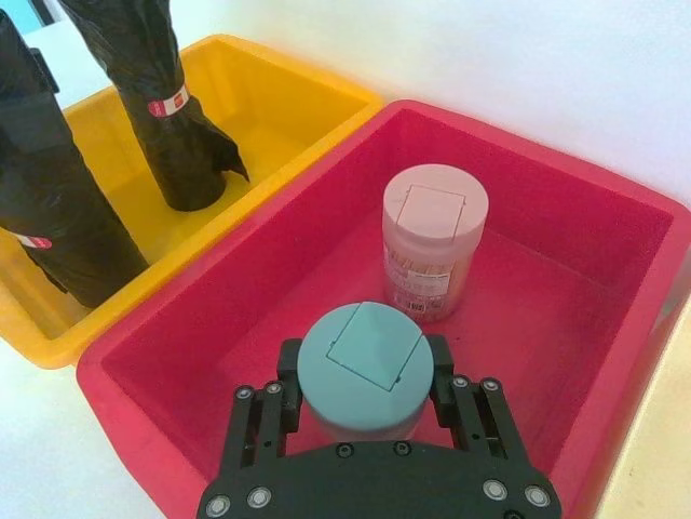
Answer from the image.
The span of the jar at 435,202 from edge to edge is 44 millimetres.
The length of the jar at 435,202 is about 87 millimetres.
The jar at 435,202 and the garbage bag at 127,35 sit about 175 millimetres from each other.
